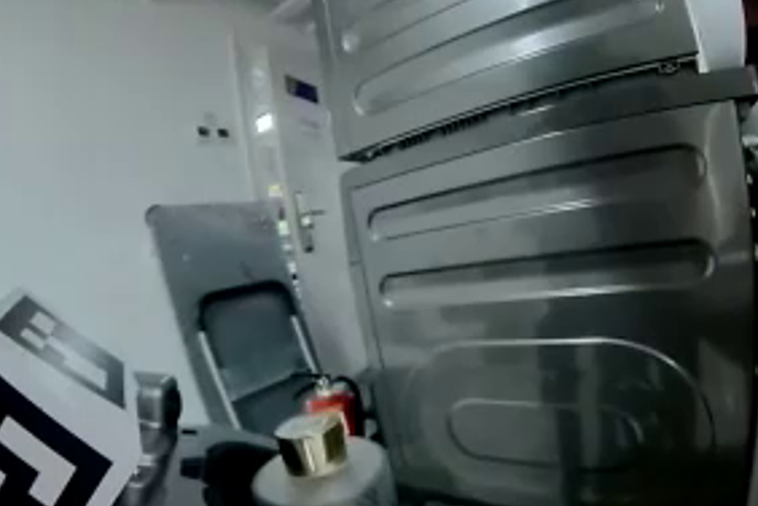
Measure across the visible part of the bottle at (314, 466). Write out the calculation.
Physical span: about 5.9 cm
Endpoints: (256, 479), (382, 453)
Apparent span = sqrt((382 - 256)^2 + (479 - 453)^2) = 129 px
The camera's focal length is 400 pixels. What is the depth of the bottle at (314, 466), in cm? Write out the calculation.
Distance from the camera = focal length * physical span / apparent span = 400 * 5.9 / 129 = 18.3 cm
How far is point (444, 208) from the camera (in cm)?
48.6
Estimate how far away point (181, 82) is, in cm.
165.7
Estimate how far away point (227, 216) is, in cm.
170.0
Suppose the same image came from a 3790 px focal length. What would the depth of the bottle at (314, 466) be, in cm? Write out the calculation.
Distance from the camera = focal length * physical span / apparent span = 3790 * 5.9 / 129 = 173.3 cm
